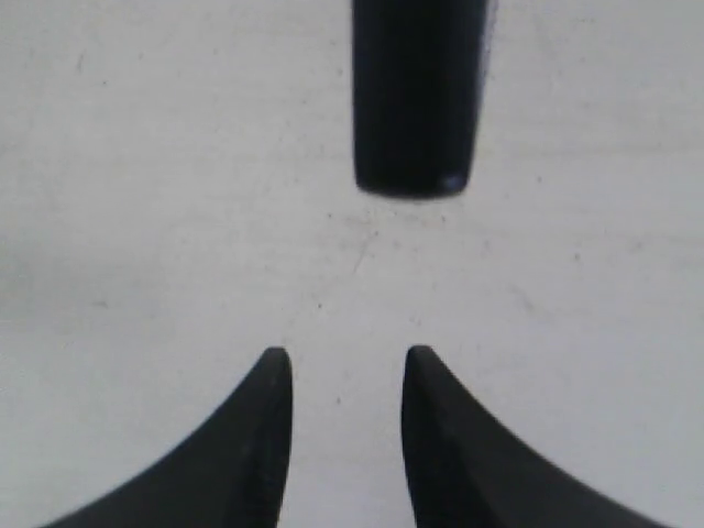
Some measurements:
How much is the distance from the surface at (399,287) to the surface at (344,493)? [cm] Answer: 8.2 centimeters.
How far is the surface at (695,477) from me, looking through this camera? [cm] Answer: 16.6 centimeters.
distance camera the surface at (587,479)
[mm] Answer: 172 millimeters.
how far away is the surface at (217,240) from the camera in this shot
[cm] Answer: 16.1 centimeters.
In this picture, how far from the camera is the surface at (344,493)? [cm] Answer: 18.9 centimeters.
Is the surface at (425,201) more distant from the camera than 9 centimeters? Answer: Yep.
